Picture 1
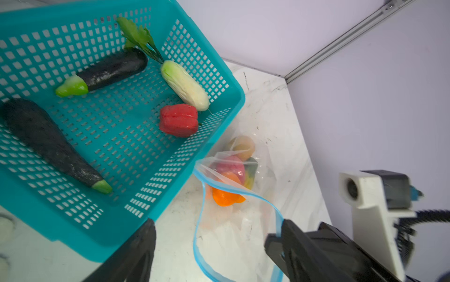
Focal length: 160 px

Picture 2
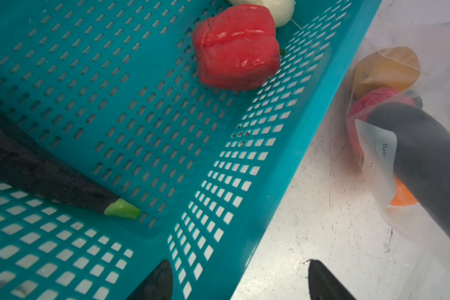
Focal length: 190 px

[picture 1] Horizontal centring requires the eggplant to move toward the right.
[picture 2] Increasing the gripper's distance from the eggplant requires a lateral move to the right.
